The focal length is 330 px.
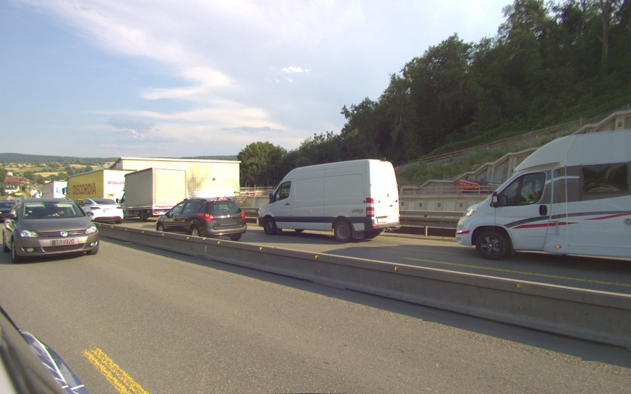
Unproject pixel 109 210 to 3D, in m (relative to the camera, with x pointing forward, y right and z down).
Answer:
(18.93, -11.63, 0.80)

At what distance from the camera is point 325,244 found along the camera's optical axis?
10.7 m

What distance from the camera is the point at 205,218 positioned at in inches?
399

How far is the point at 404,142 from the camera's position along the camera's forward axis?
77718 millimetres

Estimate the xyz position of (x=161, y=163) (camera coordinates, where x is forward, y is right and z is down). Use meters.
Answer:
(63.96, -29.10, -6.15)

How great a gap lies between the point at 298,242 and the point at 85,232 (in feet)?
20.6

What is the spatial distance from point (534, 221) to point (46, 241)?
38.4ft

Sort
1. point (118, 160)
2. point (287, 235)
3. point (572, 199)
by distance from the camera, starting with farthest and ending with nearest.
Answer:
point (118, 160) → point (287, 235) → point (572, 199)

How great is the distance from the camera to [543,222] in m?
6.95

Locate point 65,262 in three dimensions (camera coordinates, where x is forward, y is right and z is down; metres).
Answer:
(7.94, -5.93, 1.57)

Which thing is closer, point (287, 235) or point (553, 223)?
point (553, 223)

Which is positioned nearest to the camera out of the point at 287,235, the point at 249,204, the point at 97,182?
the point at 287,235

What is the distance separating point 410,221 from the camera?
488 inches

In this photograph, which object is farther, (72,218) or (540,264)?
(72,218)

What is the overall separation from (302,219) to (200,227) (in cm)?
350

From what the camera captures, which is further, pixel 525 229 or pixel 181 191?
pixel 181 191

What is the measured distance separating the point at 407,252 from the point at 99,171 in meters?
27.6

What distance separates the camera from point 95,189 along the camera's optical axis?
92.5 ft

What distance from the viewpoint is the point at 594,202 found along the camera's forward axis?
20.9ft

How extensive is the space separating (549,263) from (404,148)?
73717 mm

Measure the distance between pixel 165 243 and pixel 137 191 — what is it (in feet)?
47.3

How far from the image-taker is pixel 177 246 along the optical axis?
901cm

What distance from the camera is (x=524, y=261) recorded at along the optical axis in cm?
732
